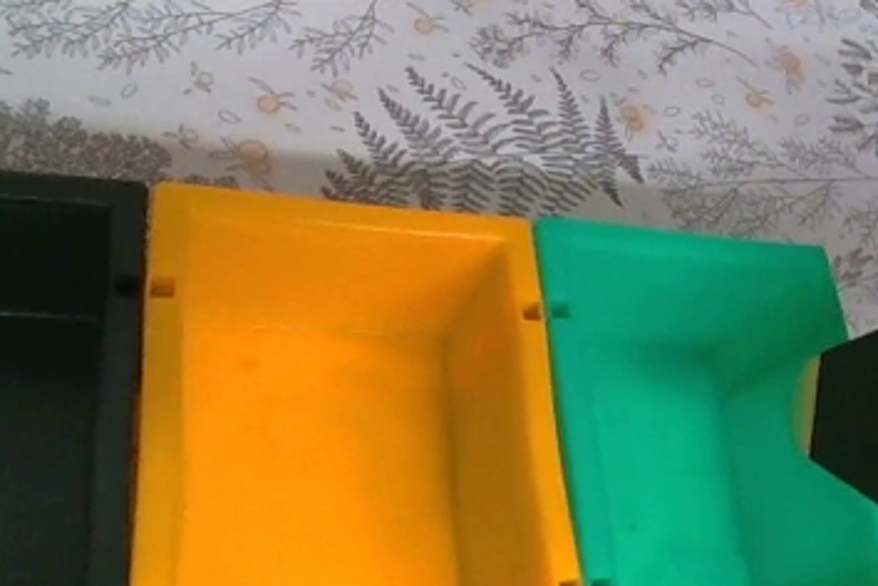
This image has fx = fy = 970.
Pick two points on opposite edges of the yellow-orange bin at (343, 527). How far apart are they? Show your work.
Actual size ≈ 12.0 cm
Edge pixels: (136, 520), (572, 536)
Size in the image = √((572 − 136)² + (536 − 520)²) = 436 px
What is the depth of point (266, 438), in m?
0.34
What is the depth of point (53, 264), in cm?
30.4
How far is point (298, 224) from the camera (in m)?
0.30
